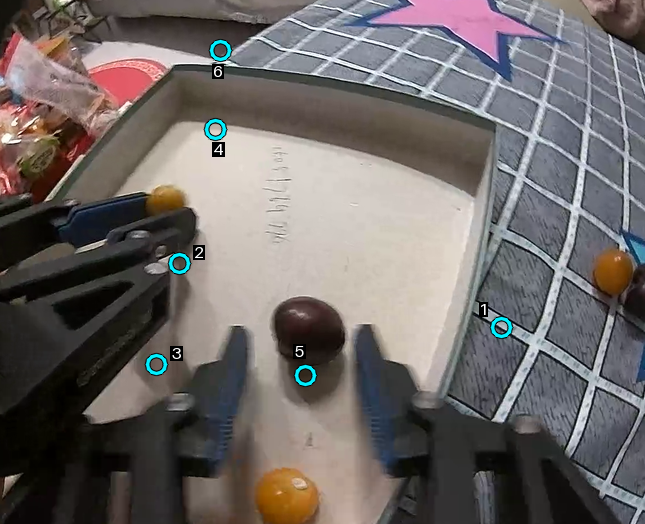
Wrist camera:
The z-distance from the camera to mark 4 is 20.1 centimeters.
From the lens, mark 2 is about 15.9 centimeters away.
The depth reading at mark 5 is 13.2 centimeters.
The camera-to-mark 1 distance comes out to 13.5 centimeters.
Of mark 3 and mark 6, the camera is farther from mark 6.
